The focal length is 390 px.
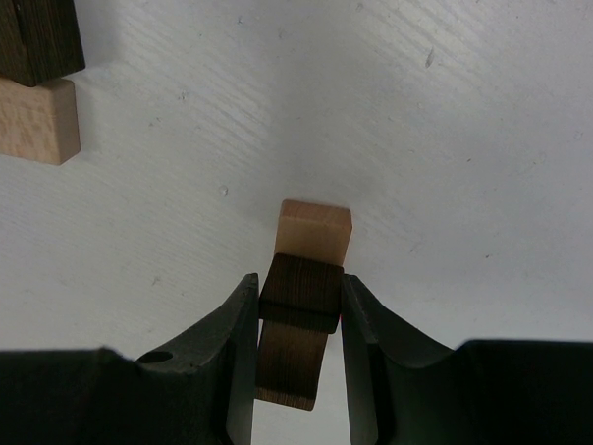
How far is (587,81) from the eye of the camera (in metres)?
0.130

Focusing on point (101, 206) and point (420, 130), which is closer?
point (420, 130)

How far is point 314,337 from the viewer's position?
143 millimetres

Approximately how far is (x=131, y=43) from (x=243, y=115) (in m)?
0.045

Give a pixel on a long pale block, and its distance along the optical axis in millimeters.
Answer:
[315, 230], 154 millimeters

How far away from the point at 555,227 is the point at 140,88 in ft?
0.581

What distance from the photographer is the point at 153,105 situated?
0.479ft

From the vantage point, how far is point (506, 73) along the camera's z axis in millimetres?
131

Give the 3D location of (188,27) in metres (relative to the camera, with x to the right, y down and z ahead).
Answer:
(-0.036, -0.066, 0.131)

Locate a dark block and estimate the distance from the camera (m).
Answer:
(299,291), 0.143 m

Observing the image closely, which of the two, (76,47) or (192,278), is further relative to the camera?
(192,278)

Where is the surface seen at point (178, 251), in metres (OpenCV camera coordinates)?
(-0.055, 0.014, 0.183)

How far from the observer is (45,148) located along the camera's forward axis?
0.143 m

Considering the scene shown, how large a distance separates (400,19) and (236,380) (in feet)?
0.390

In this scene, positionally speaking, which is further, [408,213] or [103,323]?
[103,323]

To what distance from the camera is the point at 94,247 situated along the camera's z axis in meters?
0.185

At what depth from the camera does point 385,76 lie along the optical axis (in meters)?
0.135

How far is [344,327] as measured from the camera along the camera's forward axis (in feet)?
0.436

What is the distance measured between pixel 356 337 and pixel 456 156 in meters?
0.087
